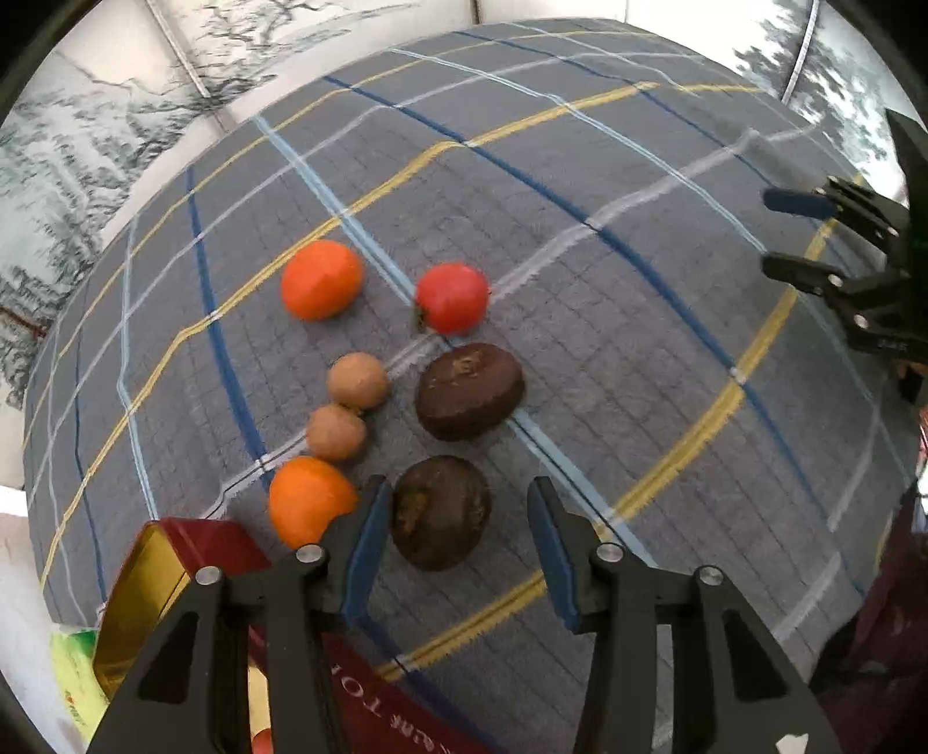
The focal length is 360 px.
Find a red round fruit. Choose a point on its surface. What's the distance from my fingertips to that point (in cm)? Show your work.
Where the fingertips would meet: pixel (460, 486), depth ≈ 13.1 cm
Red round fruit: pixel (453, 297), depth ≈ 13.6 cm
Ahead = object depth − fingertip depth = 13.6 − 13.1 = 0.5 cm
Right of the fingertips ≈ -0.3 cm
Down from the fingertips ≈ -7.2 cm
Total distance = √(ahead² + right² + down²) = √(0.5² + (-0.3)² + (-7.2)²) = 7.2 cm
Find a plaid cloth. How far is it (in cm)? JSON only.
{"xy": [638, 348], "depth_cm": 14.3}
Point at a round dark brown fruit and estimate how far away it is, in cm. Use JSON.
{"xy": [441, 511], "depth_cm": 10.7}
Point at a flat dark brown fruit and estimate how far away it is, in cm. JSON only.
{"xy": [470, 390], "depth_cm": 12.0}
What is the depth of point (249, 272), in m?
0.190
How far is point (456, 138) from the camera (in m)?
0.207
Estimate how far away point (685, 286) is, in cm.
15.2
